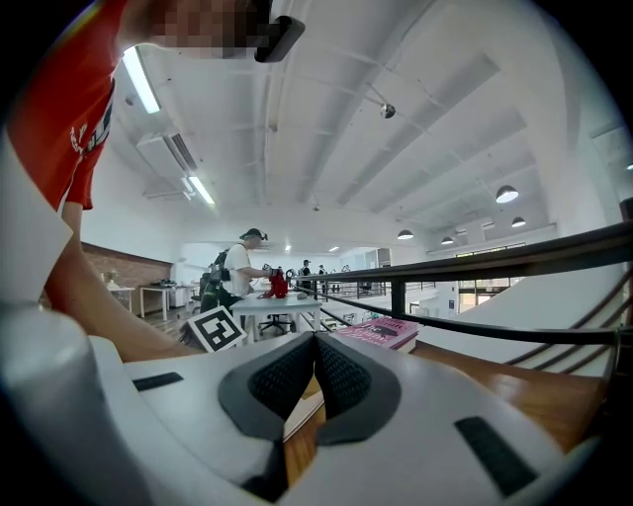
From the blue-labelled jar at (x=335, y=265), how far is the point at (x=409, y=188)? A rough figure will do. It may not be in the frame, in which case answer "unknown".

unknown

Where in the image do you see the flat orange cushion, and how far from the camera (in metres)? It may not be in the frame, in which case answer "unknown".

unknown

Point to a pink book. It may not be in the frame, in which case answer "unknown".

(x=381, y=333)

